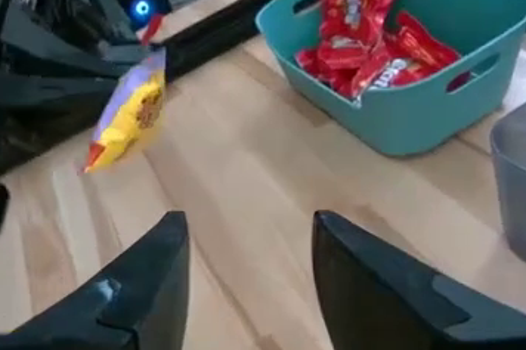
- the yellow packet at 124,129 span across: 26 millimeters
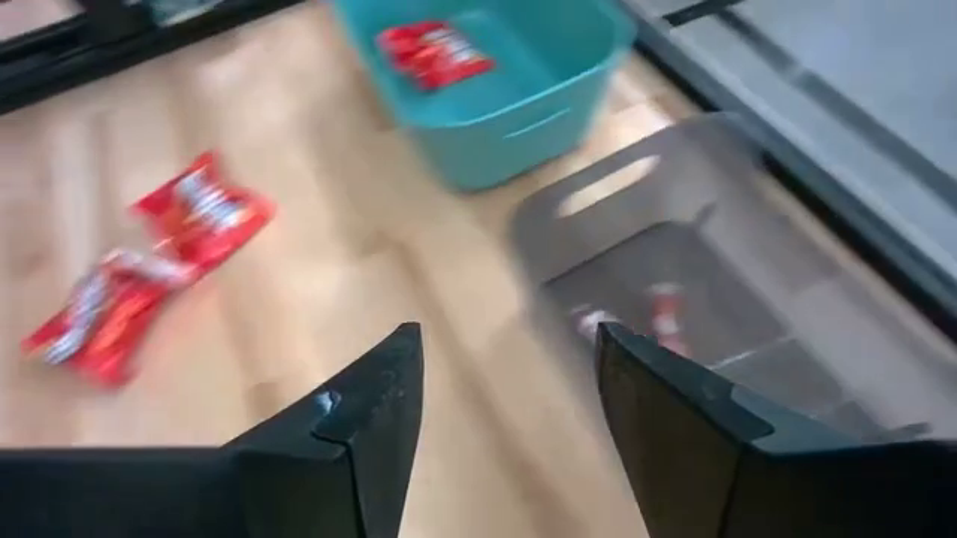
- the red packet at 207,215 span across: 64 millimeters
